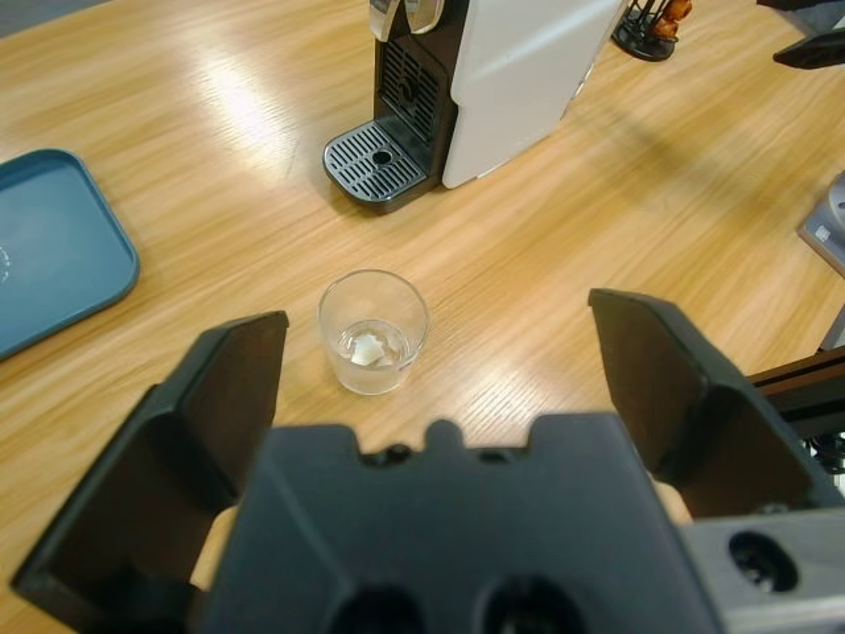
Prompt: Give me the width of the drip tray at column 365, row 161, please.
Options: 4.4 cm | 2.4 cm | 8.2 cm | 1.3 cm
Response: 8.2 cm

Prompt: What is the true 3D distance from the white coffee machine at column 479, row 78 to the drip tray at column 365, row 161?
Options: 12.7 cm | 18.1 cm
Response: 12.7 cm

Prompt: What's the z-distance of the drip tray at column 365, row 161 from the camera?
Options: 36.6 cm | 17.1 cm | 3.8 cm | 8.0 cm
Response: 36.6 cm

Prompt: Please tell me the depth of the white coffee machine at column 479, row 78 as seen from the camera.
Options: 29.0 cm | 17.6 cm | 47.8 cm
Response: 29.0 cm

